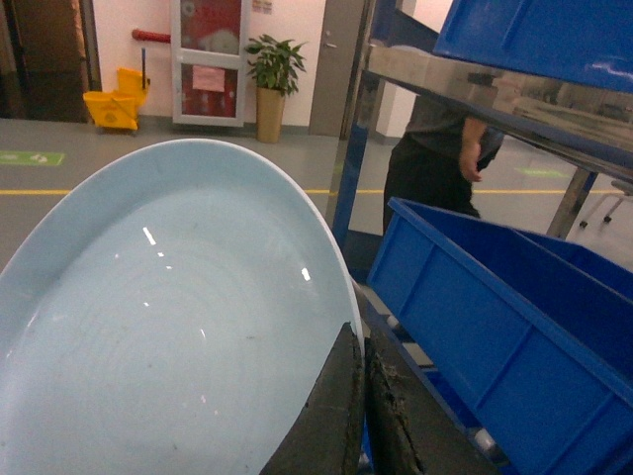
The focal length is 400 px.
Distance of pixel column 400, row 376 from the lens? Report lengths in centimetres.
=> around 7.9 cm
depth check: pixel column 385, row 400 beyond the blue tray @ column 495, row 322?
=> nope
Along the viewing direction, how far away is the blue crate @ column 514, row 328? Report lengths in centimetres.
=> around 47.5 cm
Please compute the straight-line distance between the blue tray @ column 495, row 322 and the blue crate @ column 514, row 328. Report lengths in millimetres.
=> around 28 mm
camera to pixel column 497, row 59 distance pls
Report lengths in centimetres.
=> around 48.8 cm
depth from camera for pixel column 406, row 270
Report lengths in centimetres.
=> around 66.6 cm
